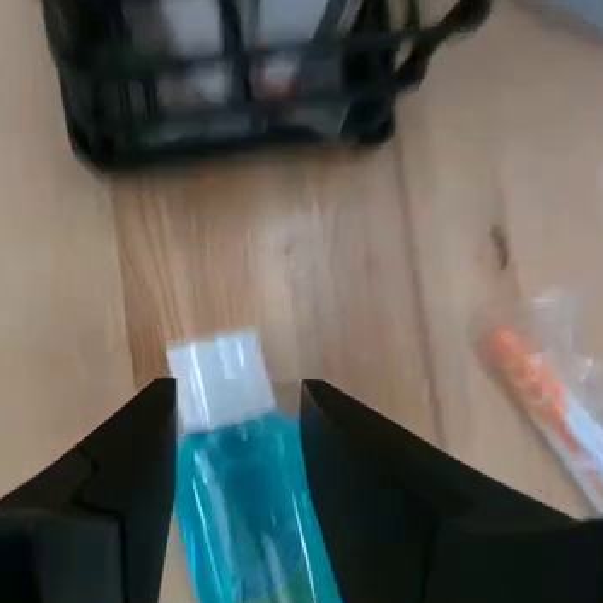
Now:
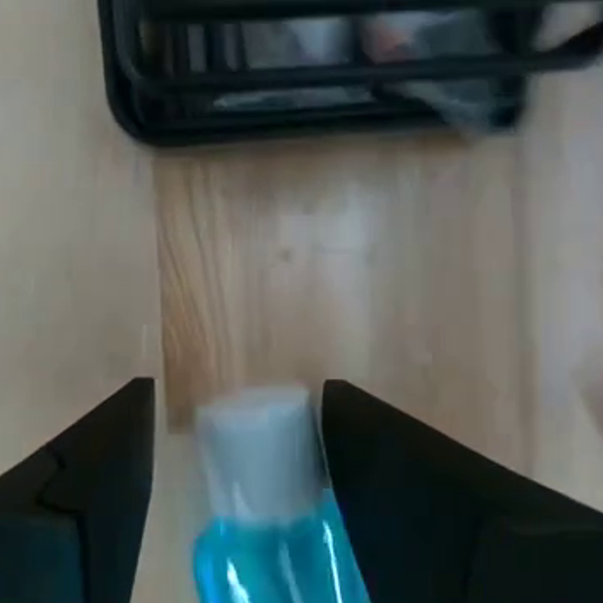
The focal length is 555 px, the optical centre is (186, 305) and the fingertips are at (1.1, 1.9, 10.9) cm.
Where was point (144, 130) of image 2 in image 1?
[100, 161]
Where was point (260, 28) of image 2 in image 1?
[181, 83]
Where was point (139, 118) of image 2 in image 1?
[95, 153]
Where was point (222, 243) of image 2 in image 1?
[169, 245]
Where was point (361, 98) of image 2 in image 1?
[259, 129]
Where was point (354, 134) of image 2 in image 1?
[265, 155]
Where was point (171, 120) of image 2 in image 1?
[121, 151]
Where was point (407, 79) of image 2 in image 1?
[295, 111]
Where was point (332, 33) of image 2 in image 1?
[227, 82]
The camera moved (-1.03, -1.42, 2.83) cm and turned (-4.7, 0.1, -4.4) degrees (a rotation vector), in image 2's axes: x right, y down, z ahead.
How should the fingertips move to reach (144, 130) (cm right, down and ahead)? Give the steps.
In image 1: (100, 161)
Lens distortion: small
Corrected for the turn = (100, 161) rotated by (4.7, -0.1, 4.4) degrees = (110, 105)
Shift in x = 110 - 144 = -34 px
Pixels from centre = 110 - 186 = -76 px
Depth = (focal length * move right - pixels from centre * move ahead) / shift = (555 * (-1.03) - (-76) * 2.83) / (-34) = (-571.65 - (-215.08)) / (-34) = -356.57 / (-34) = 10.5 cm
Right of the camera = (x - centre x) * depth / focal length = (144 - 186) * 10.5 / 555 = -0.8 cm
Down from the camera = (y - centre y) * depth / focal length = (130 - 305) * 10.5 / 555 = -3.3 cm
From the fingertips = (right, down, depth) - fingertips = (-0.8, -3.3, 10.5) - (1.1, 1.9, 10.9) = (-1.9, -5.2, -0.4) cm
Would the fingertips close on that exact spot? no
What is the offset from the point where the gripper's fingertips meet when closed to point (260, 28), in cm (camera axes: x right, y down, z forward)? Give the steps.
In image 1: (181, 83)
Lens distortion: small
Corrected for the turn = (181, 83) rotated by (4.7, -0.1, 4.4) degrees = (199, 29)
Shift in x = 199 - 260 = -61 px
Pixels from centre = 199 - 186 = 13 px
Depth = (focal length * move right - pixels from centre * move ahead) / shift = (555 * (-1.03) - 13 * 2.83) / (-61) = (-571.65 - 36.79) / (-61) = -608.44 / (-61) = 10.0 cm
Right of the camera = (x - centre x) * depth / focal length = (260 - 186) * 10.0 / 555 = 1.3 cm
Down from the camera = (y - centre y) * depth / focal length = (28 - 305) * 10.0 / 555 = -5.0 cm
From the fingertips = (right, down, depth) - fingertips = (1.3, -5.0, 10.0) - (1.1, 1.9, 10.9) = (0.2, -6.9, -0.9) cm
Would the fingertips close on that exact spot? no
